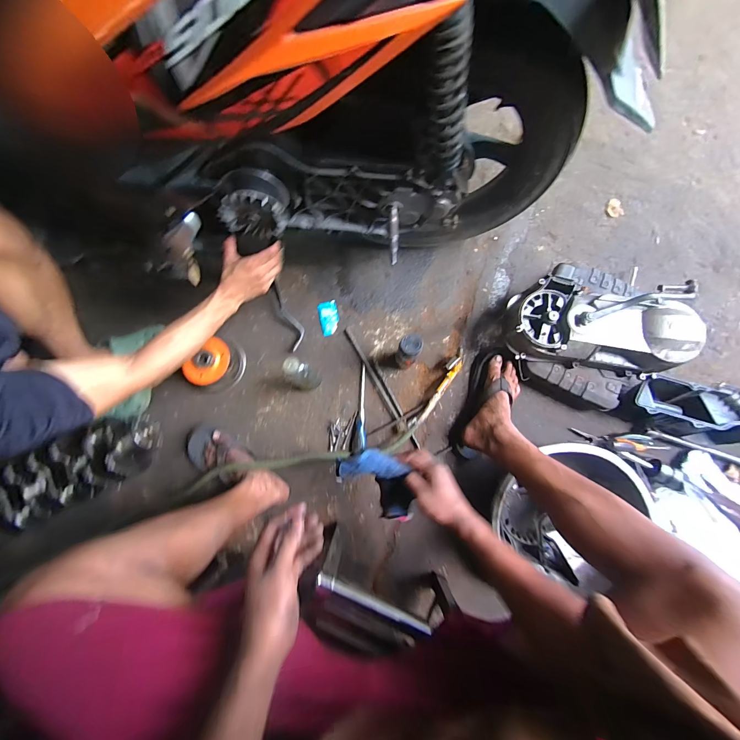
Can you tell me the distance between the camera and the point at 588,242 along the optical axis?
90.5cm

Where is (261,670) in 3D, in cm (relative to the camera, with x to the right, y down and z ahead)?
(-10.4, 28.6, 29.9)

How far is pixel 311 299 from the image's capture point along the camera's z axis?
0.87 metres

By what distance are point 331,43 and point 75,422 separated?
58.7 centimetres

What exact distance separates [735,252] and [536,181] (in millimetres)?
805

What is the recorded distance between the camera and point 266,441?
32.05 inches

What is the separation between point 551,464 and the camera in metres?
0.59

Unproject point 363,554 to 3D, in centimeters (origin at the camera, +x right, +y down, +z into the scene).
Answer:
(-1.7, 44.9, 76.5)

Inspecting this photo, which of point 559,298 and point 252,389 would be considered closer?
point 559,298

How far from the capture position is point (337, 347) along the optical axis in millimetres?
849

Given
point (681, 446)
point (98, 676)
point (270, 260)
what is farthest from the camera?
point (681, 446)

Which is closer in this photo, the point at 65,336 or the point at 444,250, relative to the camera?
the point at 65,336

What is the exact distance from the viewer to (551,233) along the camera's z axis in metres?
0.89

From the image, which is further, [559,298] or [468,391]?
[468,391]

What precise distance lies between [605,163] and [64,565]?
146.3 centimetres

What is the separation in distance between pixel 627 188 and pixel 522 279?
0.46 metres

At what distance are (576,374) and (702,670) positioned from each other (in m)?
0.58

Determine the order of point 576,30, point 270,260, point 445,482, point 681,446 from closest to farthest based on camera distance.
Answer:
point 576,30 → point 445,482 → point 270,260 → point 681,446

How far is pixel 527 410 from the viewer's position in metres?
0.82

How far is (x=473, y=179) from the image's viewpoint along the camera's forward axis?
0.94m

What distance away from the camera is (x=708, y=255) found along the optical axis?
0.92 m

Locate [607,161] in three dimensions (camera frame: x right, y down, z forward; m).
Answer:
(0.716, -0.628, 0.948)

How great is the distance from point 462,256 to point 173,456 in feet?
3.15
